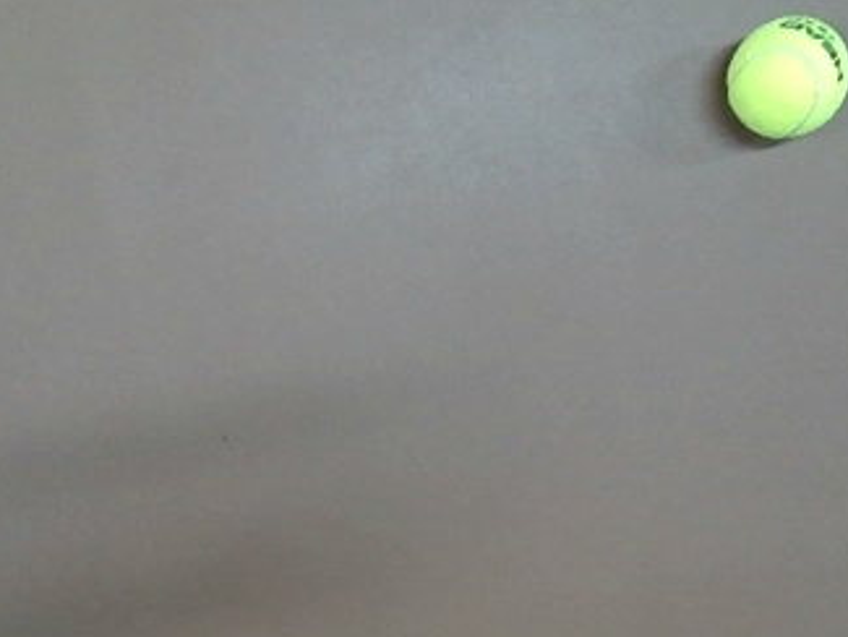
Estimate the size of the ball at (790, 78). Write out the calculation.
True size ≈ 6.3 cm
Opposite edges: (748, 36), (828, 115)
Size in the image = sqrt((828 - 748)^2 + (115 - 36)^2) = 112 px
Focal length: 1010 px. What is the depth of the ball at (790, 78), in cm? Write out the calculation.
Distance = focal length * true size / size in the image = 1010 * 6.3 / 112 = 56.8 cm
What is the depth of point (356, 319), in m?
0.636
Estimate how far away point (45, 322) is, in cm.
63.3
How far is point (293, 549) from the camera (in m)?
0.666
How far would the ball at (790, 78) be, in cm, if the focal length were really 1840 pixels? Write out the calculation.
Distance = focal length * true size / size in the image = 1840 * 6.3 / 112 = 103.5 cm
